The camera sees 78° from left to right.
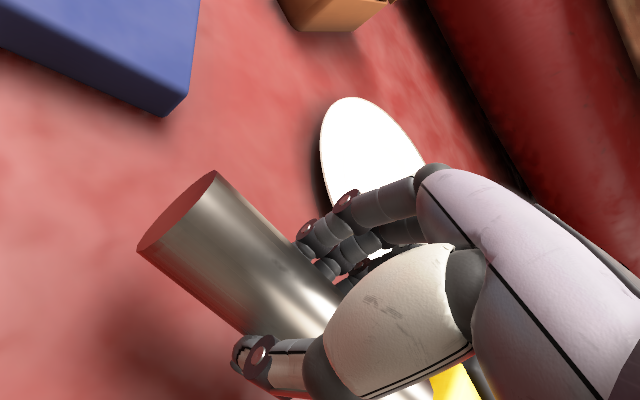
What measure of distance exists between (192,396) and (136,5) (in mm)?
184

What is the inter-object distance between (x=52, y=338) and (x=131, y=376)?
3.3 centimetres

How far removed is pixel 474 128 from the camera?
0.655 meters

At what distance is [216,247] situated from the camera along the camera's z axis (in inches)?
4.60

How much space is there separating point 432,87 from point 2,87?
51.7cm

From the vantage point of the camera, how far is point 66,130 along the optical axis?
0.566 ft

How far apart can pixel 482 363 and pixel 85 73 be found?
19.3 centimetres

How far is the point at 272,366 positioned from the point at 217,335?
0.089m

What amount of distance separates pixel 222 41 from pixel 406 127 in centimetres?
24.5

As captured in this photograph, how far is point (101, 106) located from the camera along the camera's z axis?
0.618 feet

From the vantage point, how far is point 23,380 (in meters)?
0.133

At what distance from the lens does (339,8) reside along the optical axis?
0.339 meters

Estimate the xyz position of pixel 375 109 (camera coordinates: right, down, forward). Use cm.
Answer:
(5.3, -8.6, 37.4)

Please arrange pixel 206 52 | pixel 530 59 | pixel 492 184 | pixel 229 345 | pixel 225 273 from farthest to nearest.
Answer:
pixel 530 59 > pixel 206 52 > pixel 229 345 > pixel 225 273 > pixel 492 184

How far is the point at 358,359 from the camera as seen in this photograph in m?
0.083

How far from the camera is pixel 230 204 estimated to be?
0.122m

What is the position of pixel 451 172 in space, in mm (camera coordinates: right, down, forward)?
(37, -8, 109)

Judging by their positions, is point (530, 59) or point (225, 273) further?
point (530, 59)

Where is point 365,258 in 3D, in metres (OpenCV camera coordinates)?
(0.020, 0.026, 0.176)

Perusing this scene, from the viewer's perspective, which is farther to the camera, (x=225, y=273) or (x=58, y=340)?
(x=58, y=340)

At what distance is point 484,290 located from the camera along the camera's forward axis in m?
0.071

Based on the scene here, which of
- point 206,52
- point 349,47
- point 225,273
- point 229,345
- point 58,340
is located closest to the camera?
point 225,273

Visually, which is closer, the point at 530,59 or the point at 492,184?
the point at 492,184
